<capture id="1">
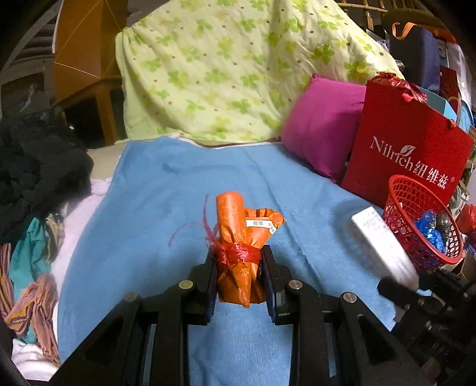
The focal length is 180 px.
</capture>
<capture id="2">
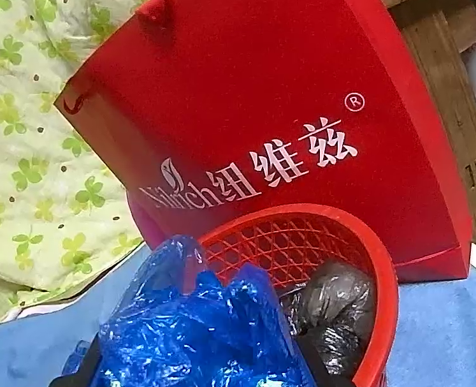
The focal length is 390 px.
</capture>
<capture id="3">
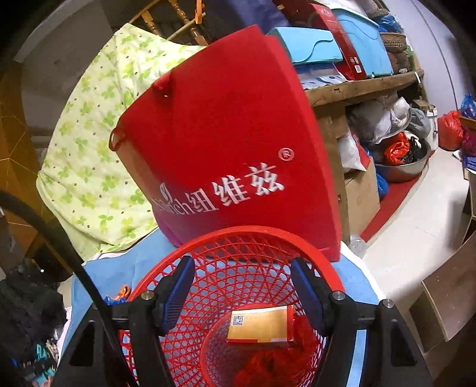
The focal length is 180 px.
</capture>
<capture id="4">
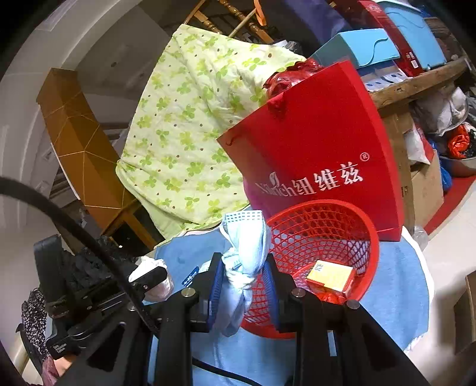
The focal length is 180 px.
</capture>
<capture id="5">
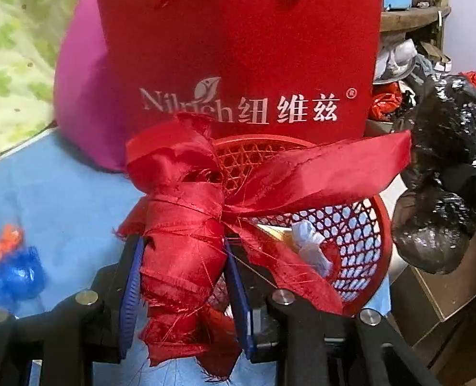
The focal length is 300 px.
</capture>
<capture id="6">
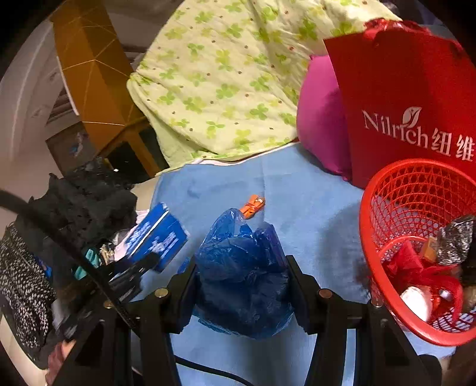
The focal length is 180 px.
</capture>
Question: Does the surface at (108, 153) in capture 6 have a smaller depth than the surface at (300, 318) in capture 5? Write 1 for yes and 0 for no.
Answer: 0

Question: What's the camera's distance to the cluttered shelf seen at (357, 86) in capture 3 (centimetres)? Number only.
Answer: 34.0

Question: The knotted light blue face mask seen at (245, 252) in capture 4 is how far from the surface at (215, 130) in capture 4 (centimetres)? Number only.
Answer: 108.8

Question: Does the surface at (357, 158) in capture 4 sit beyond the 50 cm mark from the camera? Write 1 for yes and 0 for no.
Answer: 0

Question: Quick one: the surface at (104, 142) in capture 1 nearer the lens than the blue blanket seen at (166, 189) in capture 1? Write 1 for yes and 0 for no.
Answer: 0

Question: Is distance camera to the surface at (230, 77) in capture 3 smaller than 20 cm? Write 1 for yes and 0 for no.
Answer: 1

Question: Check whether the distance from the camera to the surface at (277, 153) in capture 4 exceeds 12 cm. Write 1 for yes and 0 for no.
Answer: 1

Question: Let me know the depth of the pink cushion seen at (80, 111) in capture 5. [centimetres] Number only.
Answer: 45.5

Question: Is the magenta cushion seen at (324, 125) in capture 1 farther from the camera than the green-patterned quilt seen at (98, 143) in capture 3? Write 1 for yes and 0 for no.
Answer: 0

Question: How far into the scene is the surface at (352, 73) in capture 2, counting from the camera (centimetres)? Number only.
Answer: 23.4

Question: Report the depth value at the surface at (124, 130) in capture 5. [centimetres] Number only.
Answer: 45.4

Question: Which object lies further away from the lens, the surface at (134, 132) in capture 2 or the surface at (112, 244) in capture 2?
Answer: surface at (112, 244) in capture 2

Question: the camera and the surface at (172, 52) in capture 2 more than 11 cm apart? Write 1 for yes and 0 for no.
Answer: 1

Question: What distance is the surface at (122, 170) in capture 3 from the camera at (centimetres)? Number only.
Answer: 87.0

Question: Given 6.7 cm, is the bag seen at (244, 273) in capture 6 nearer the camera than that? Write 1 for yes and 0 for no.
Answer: 0

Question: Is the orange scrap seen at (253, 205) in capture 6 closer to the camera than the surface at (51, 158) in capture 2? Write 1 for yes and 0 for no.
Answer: 1

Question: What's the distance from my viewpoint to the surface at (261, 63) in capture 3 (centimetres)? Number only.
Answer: 10.9

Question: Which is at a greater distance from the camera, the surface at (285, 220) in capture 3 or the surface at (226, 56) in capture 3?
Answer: surface at (285, 220) in capture 3

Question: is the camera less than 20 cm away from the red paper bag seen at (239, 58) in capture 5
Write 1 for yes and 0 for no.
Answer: 0

